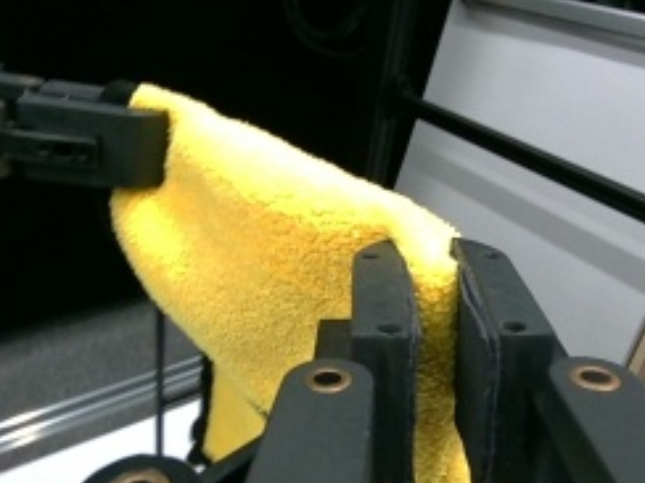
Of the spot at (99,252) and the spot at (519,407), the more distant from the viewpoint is the spot at (99,252).
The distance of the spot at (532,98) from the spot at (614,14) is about 1ft.
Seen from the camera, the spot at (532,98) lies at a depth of 5ft.
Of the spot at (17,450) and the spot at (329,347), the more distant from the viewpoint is the spot at (17,450).
